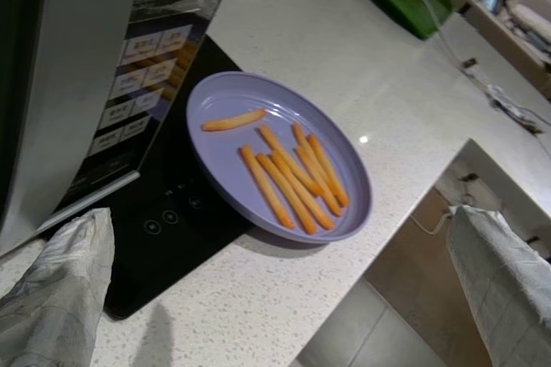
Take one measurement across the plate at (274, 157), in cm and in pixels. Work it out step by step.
True size ≈ 19.1 cm
Endpoints: (195, 87), (358, 230)
Size in pixels = sqrt((358 - 195)^2 + (230 - 87)^2) = 217 px
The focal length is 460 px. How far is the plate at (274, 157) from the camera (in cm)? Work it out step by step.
Depth = focal length * true size / size in pixels = 460 * 19.1 / 217 = 40.5 cm
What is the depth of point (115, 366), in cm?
27.1
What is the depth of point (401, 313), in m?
1.607
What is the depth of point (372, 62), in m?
0.681
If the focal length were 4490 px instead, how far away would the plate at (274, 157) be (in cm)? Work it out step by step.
Depth = focal length * true size / size in pixels = 4490 * 19.1 / 217 = 395.2 cm
